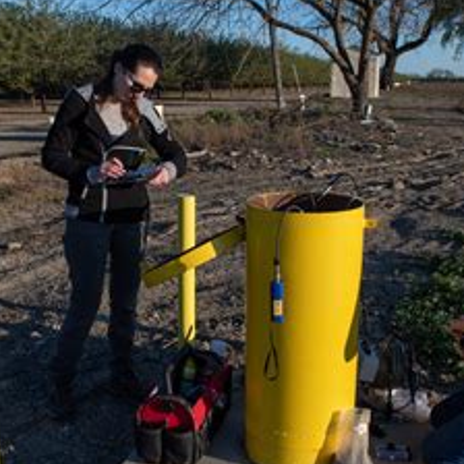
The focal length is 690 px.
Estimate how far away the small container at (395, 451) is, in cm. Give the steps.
Edge pixels: (375, 451), (411, 453)
Physical span ~ 17.4 cm
Span in pixels = sqrt((411 - 375)**2 + (453 - 451)**2) = 36 px
Distance from the camera = focal length * physical span / span in pixels = 690 * 17.4 / 36 = 333.5 cm
